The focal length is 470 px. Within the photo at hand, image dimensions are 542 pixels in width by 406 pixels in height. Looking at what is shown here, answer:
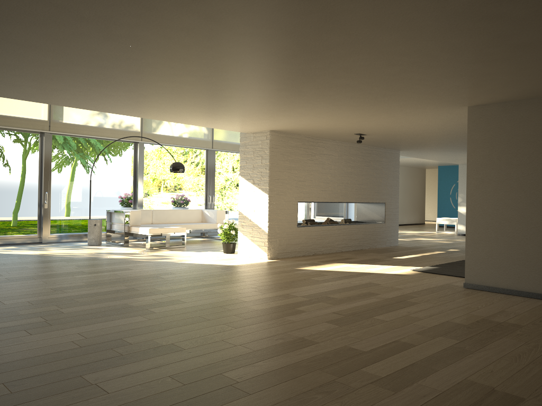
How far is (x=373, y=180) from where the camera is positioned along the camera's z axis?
901 cm

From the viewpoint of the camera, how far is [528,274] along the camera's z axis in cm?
459

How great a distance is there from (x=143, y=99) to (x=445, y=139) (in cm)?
510

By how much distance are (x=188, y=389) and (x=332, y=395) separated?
0.69 metres

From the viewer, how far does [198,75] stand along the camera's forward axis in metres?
3.97

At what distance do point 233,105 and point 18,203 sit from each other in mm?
5474

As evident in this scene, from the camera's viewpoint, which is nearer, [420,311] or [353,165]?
[420,311]

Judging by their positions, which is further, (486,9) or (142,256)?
(142,256)

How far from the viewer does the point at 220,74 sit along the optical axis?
3925 mm

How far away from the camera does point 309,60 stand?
11.4 feet

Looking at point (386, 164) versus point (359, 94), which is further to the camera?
point (386, 164)

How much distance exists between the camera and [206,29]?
2868mm

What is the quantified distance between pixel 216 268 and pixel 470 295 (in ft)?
10.1

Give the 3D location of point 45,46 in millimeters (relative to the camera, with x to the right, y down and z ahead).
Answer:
(-1567, -1046, 3265)

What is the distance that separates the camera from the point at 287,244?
735 centimetres

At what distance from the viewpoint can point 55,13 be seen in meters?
2.66

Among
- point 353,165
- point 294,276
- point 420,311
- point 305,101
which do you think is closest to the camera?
point 420,311

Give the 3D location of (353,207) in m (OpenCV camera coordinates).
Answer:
(2.68, 0.34, 15.30)

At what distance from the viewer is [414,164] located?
1619 cm

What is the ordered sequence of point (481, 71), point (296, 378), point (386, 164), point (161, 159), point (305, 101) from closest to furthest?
point (296, 378) < point (481, 71) < point (305, 101) < point (386, 164) < point (161, 159)

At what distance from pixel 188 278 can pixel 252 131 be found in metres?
2.85

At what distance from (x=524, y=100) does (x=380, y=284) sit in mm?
2374

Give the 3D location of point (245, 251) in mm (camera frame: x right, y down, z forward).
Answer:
(-396, 858, 7397)
